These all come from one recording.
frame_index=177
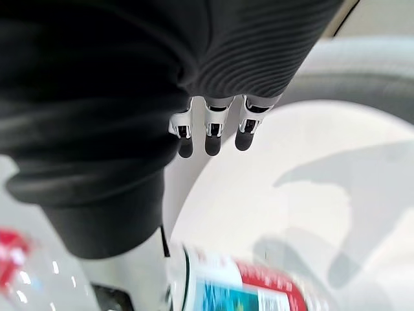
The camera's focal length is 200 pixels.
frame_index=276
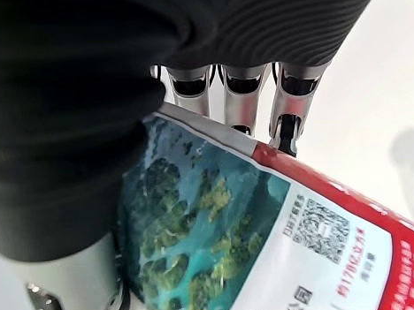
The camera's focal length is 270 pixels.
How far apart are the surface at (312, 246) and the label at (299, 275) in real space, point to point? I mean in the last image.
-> 0.009 m
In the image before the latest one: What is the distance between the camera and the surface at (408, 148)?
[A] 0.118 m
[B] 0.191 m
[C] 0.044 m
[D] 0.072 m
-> B
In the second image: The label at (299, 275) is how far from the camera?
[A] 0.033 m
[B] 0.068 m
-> B
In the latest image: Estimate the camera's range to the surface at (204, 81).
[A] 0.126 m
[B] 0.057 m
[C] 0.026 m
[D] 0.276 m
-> A
